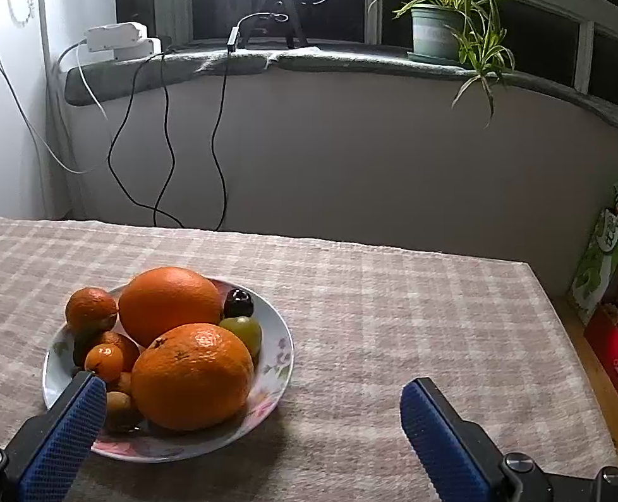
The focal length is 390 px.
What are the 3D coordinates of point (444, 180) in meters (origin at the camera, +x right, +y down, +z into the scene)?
(0.255, -0.132, 0.688)

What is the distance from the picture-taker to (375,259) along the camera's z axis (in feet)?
1.39

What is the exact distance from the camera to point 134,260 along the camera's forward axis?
0.39m

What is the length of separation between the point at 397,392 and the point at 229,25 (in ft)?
4.66

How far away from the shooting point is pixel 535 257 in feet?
2.48

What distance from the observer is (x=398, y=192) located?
0.71m

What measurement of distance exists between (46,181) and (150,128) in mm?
269

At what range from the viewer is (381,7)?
1159mm

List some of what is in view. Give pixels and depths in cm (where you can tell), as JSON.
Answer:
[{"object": "green fruit", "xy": [242, 333]}, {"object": "smaller mandarin", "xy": [90, 309], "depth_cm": 23.9}, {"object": "white floral china plate", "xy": [278, 371], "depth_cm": 24.4}]

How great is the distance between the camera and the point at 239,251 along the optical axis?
0.42 meters

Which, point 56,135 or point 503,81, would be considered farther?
point 56,135

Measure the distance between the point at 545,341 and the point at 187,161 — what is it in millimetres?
636

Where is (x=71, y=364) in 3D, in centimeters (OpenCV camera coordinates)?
(-16.8, 8.1, 23.3)

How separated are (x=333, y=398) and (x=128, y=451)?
0.476 ft

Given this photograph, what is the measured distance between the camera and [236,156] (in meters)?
0.69

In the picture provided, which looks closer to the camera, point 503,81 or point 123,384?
point 123,384

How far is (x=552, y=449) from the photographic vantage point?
216 mm
